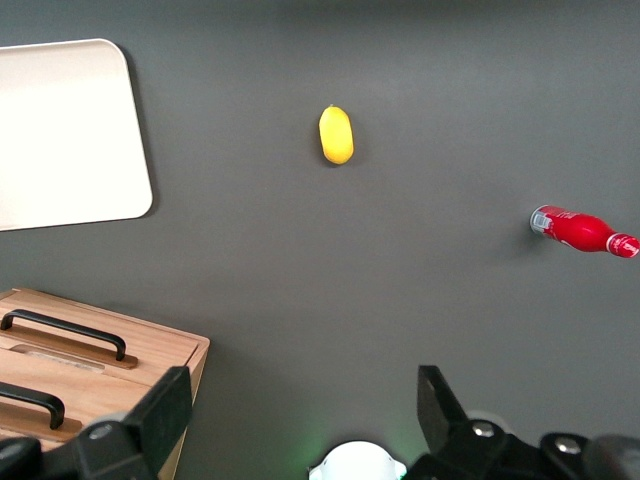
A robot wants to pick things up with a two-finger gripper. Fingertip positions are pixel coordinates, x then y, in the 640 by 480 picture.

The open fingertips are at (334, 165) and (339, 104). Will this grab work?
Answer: Yes

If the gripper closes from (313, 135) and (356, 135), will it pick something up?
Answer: Yes

